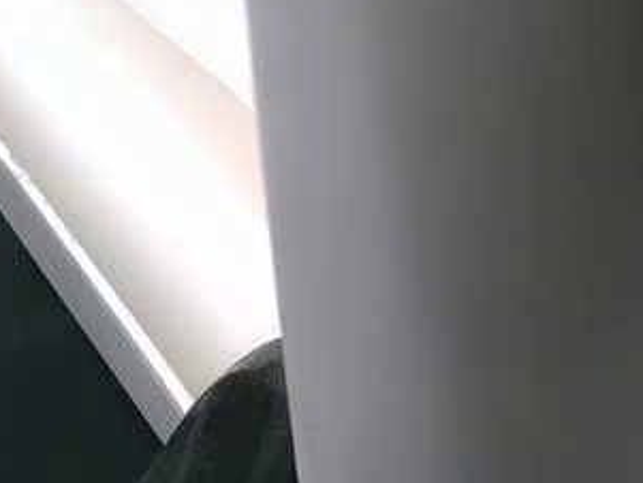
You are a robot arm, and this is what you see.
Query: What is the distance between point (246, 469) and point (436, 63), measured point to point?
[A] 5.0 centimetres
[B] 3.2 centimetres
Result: [B] 3.2 centimetres
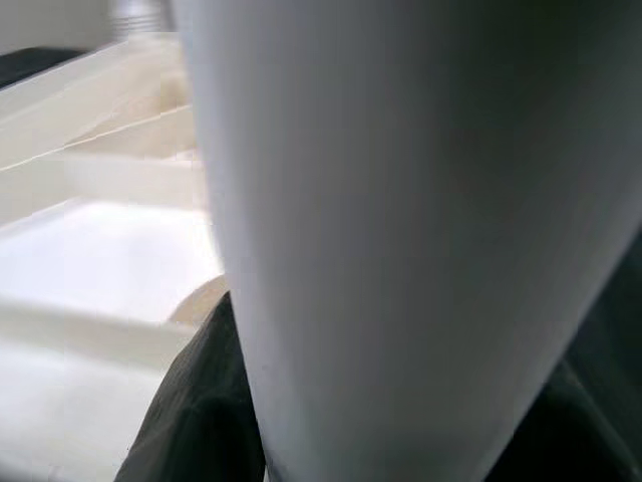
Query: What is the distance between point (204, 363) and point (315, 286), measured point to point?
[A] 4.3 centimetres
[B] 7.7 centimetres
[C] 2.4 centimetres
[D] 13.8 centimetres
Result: [C] 2.4 centimetres
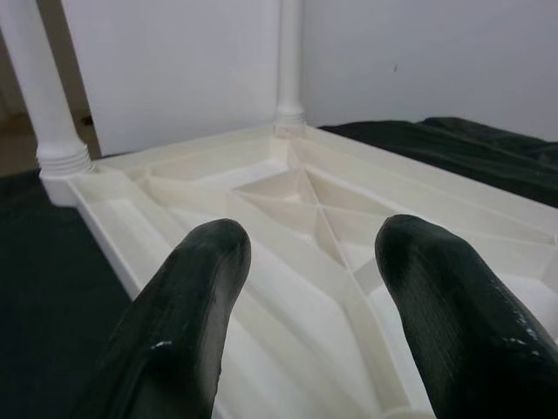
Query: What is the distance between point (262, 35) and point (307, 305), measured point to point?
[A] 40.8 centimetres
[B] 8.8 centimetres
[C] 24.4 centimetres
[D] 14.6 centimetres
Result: [A] 40.8 centimetres
